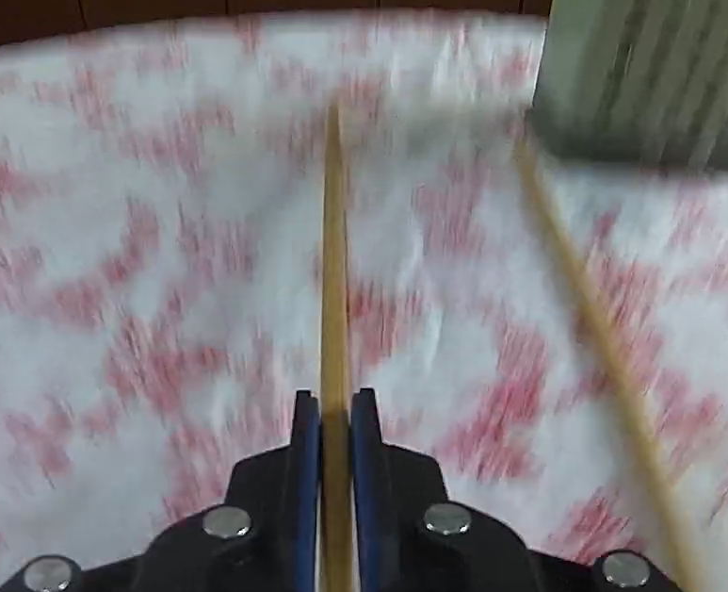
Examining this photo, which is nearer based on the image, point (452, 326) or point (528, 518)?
point (528, 518)

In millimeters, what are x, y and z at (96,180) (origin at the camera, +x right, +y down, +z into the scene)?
(-118, -50, 233)

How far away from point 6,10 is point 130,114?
134.2cm

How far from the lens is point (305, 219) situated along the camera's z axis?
0.731ft

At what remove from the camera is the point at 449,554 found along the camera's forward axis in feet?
0.235

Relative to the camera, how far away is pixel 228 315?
0.629 ft

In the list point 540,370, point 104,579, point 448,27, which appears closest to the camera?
point 104,579

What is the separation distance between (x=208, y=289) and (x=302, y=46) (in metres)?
0.186

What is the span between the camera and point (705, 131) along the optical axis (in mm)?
239

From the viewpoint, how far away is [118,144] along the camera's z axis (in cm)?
24.9

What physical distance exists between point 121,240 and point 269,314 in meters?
0.071

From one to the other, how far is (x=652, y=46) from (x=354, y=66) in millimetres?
160

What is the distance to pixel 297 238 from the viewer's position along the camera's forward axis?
216 millimetres

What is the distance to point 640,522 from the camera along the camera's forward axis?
0.491ft

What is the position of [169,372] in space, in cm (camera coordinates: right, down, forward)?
(-6.1, 2.5, 17.6)

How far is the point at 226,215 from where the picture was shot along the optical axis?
22.2cm

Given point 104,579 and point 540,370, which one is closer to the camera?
point 104,579

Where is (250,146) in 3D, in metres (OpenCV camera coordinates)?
(-0.051, -0.067, 0.250)

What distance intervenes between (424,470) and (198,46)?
11.96 inches

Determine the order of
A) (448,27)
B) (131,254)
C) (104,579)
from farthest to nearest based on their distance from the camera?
(448,27) > (131,254) > (104,579)

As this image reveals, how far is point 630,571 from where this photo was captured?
0.212 ft

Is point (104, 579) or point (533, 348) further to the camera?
point (533, 348)

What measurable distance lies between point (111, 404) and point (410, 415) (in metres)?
0.093
